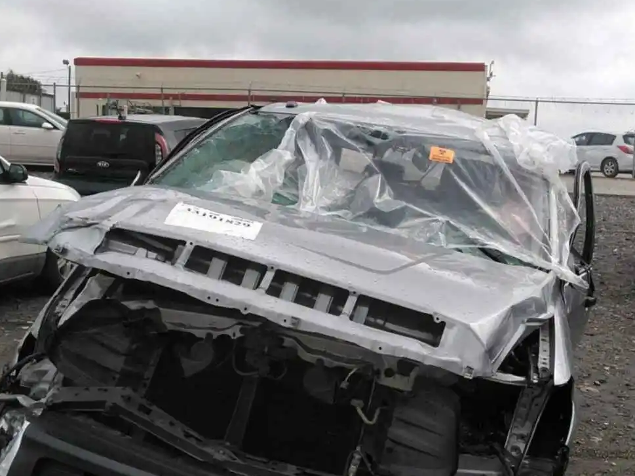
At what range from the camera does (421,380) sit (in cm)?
293

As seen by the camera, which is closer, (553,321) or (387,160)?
(553,321)

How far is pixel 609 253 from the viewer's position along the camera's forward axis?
11464 mm

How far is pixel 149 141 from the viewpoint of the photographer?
409 inches

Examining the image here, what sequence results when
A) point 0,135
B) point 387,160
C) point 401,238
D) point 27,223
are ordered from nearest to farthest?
point 401,238
point 387,160
point 27,223
point 0,135

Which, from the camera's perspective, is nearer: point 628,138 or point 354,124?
point 354,124

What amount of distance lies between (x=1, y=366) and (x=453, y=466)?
13.1 ft

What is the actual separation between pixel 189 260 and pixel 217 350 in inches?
17.4

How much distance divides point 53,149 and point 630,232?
1107 centimetres

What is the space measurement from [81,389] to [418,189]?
1.86m

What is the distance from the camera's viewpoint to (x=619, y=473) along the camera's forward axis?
15.7 feet

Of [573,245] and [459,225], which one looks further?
[573,245]

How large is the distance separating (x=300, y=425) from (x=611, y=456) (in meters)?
2.68

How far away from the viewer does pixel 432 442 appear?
2.89 m

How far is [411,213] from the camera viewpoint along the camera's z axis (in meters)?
4.03

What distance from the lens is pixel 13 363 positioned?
321 cm

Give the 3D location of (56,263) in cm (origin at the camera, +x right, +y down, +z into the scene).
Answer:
(-228, 23, 797)

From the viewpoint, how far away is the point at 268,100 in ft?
93.7

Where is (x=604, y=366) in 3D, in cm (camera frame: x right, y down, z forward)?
(221, 99, 693)

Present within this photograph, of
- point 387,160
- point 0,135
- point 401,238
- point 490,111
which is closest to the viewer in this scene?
point 401,238

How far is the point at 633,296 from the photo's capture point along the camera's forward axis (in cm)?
937

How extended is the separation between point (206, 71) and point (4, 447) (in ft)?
85.3

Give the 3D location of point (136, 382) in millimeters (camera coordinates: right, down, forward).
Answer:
(-638, 512, 3188)
